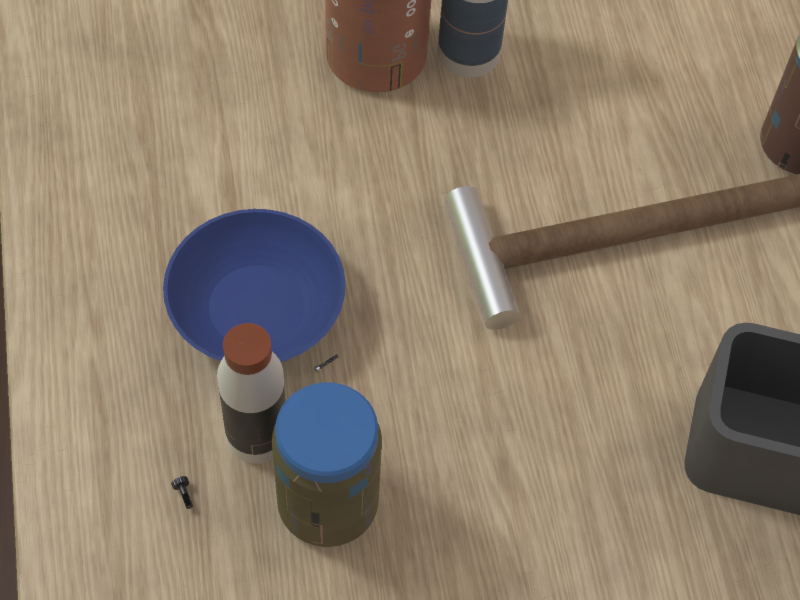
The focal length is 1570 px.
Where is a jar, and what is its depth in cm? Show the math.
Pixel: (327, 464)
Opposite edges: (274, 464), (380, 464)
Size in pixels = 380 - 274 = 106 px
Actual size ≈ 6.6 cm
Depth = focal length × actual size / size in pixels = 1570 × 6.6 / 106 = 97.8 cm
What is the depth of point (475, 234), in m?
1.158
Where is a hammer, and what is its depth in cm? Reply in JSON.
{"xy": [592, 234], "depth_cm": 116.5}
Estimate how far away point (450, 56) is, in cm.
124.9
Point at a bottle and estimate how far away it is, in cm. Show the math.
Pixel: (250, 392)
Opposite edges: (220, 397), (284, 389)
Size in pixels = √((284 - 220)² + (397 - 389)²) = 64 px
Actual size ≈ 4.1 cm
Depth = focal length × actual size / size in pixels = 1570 × 4.1 / 64 = 100.6 cm
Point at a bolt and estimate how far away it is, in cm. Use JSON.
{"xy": [181, 487], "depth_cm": 107.0}
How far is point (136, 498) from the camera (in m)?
1.074
